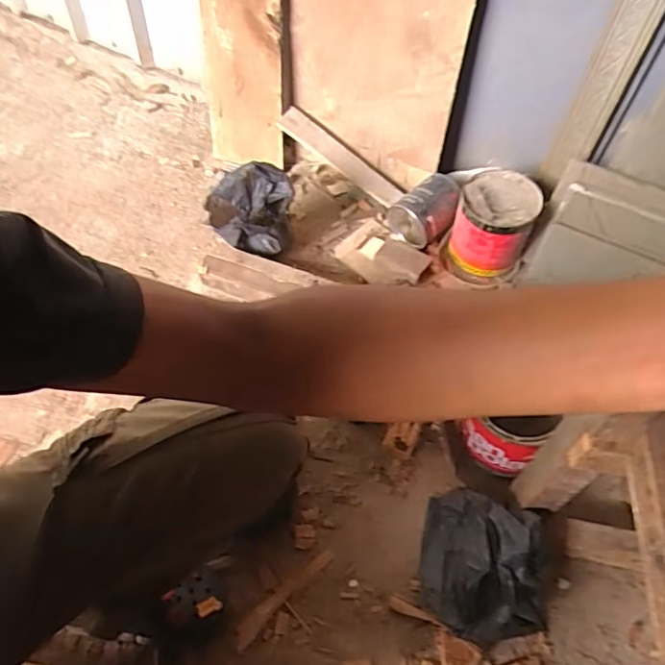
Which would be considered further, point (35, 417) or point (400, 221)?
point (400, 221)

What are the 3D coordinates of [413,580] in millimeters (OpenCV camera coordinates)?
(120, 368, 821)

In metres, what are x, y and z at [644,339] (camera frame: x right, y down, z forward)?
(0.133, 0.003, 0.237)

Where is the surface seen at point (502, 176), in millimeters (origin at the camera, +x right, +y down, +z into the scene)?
(333, -307, 1089)

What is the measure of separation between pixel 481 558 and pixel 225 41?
107.2 cm

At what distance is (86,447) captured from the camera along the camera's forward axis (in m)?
0.46

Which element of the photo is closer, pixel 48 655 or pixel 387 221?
pixel 48 655

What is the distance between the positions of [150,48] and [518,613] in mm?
1589

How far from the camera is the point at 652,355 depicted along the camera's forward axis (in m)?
0.24

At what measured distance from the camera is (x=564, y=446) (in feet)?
2.17

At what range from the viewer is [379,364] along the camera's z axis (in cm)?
30.4

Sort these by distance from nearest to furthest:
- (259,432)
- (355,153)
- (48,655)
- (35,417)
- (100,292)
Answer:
(100,292) < (259,432) < (48,655) < (35,417) < (355,153)

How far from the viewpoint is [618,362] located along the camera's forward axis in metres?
0.24

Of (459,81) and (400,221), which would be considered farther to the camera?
(400,221)

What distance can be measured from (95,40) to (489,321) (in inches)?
68.14

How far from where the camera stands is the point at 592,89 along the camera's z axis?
100.5 cm

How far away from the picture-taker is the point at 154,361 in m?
0.33

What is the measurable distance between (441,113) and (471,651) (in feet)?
3.12

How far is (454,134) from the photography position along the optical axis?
1.15 meters

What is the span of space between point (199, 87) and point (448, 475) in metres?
1.21

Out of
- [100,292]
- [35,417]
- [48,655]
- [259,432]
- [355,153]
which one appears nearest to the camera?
[100,292]

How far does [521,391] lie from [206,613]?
25.35 inches

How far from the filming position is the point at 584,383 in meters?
0.26
